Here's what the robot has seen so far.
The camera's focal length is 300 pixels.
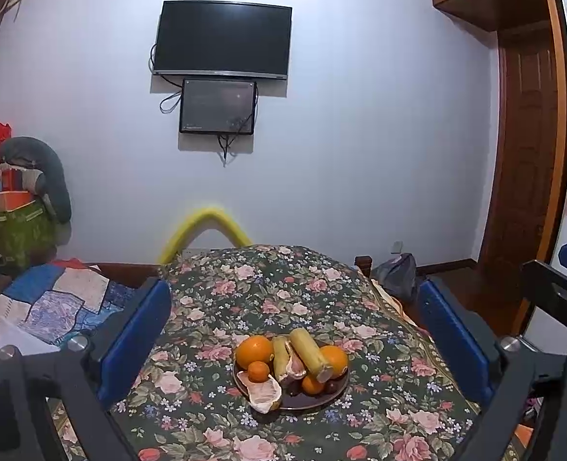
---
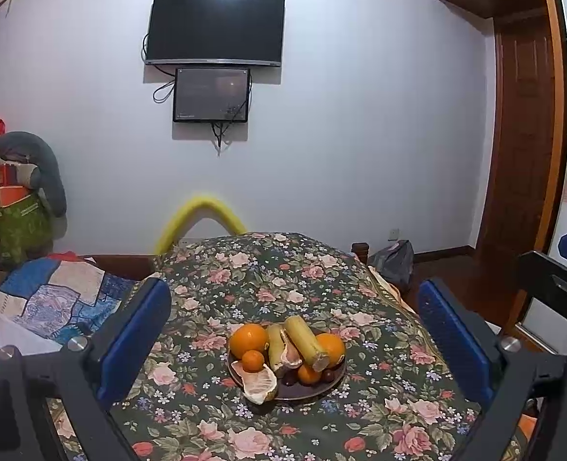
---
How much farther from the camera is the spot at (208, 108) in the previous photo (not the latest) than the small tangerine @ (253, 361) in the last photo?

0.99 m

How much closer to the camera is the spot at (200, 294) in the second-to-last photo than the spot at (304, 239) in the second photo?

0.21 m

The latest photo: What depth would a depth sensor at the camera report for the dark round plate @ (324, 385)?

0.41 m

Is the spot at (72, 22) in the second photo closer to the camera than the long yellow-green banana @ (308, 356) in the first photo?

no

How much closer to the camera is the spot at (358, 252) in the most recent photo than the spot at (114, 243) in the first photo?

0.39 m

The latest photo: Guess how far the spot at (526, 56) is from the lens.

1.32 m

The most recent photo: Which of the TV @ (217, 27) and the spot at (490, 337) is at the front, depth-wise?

the spot at (490, 337)

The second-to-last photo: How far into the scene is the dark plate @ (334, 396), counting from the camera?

0.41 m

